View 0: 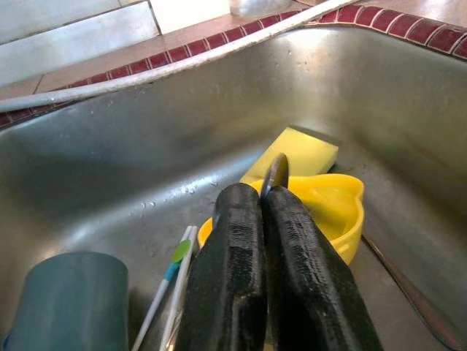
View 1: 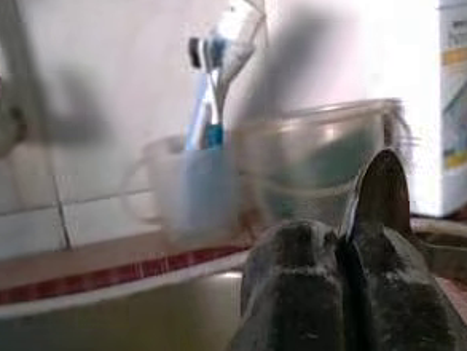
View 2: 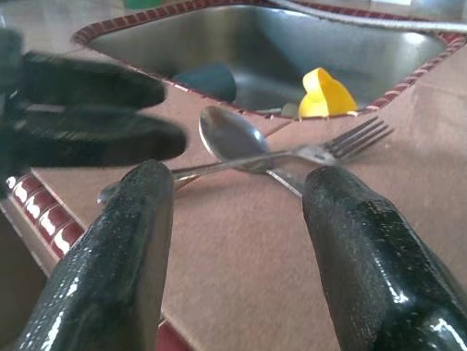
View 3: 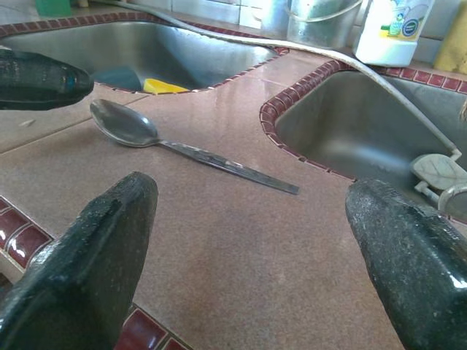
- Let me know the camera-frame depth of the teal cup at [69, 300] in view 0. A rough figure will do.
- 8 inches
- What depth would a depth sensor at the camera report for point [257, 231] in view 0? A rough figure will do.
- 3 inches
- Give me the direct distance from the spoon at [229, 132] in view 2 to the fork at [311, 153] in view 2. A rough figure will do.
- 2 inches
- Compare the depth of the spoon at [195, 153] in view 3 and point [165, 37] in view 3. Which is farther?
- point [165, 37] in view 3
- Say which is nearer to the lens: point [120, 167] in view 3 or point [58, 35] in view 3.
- point [120, 167] in view 3
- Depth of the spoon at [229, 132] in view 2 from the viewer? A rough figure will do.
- 9 inches
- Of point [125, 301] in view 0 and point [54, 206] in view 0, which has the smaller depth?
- point [125, 301] in view 0
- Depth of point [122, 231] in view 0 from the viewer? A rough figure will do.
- 13 inches
